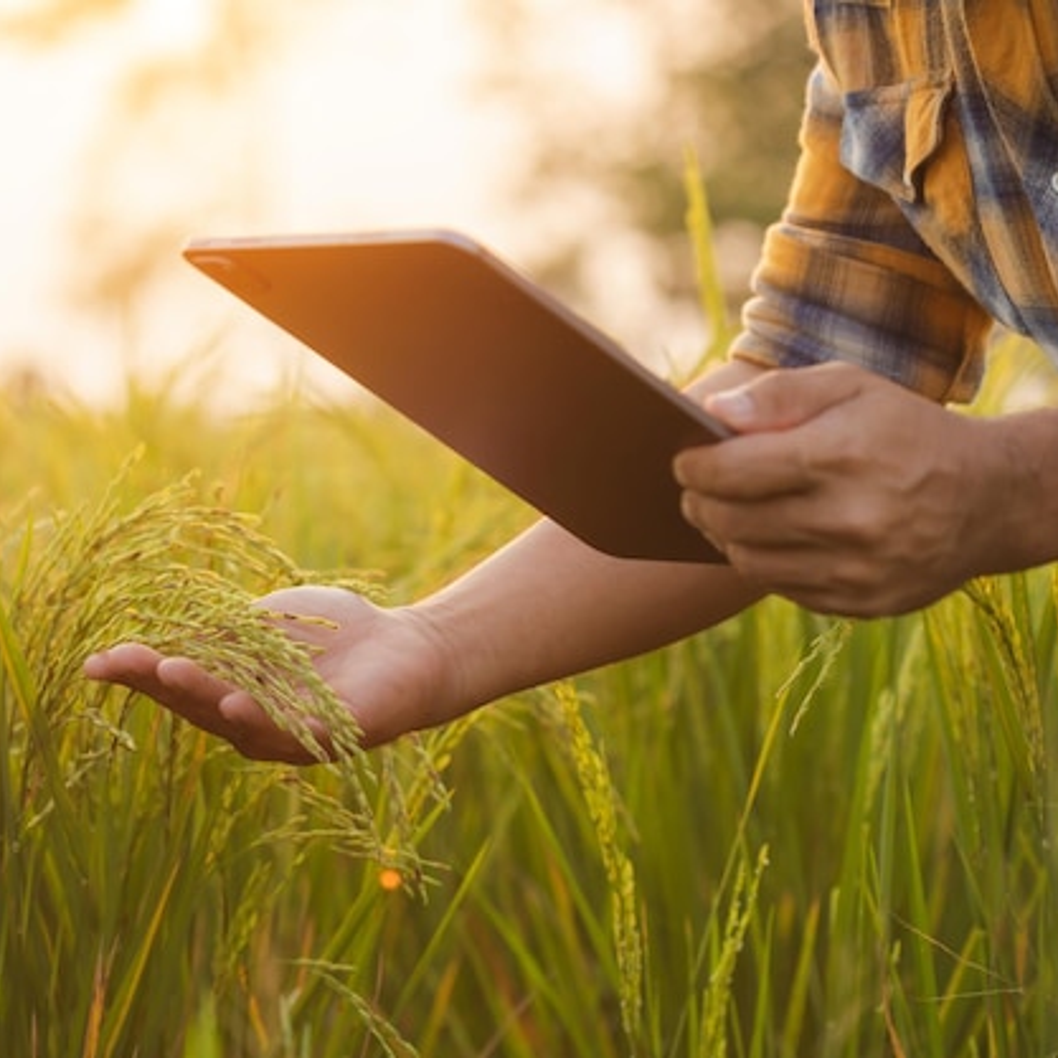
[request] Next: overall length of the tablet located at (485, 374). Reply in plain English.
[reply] Probably 25.0 cm.
